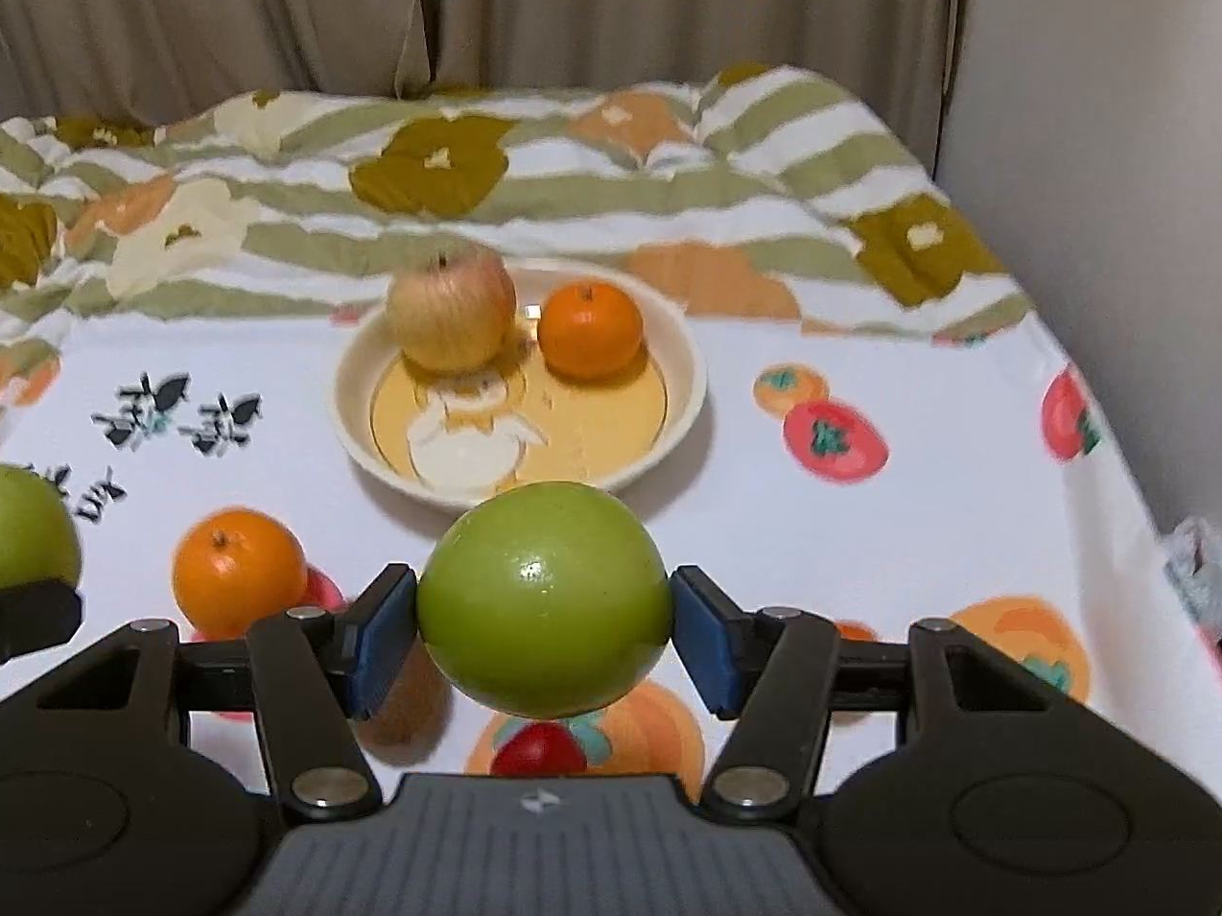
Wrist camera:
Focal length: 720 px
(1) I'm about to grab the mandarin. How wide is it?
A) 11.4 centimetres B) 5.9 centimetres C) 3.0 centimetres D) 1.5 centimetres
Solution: B
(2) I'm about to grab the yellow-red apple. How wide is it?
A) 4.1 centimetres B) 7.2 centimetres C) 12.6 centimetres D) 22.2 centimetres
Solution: B
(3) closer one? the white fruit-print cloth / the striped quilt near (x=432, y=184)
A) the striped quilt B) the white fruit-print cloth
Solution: B
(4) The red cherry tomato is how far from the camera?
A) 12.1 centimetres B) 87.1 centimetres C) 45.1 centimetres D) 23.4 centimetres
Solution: D
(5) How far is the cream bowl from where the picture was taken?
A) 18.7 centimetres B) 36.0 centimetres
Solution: B
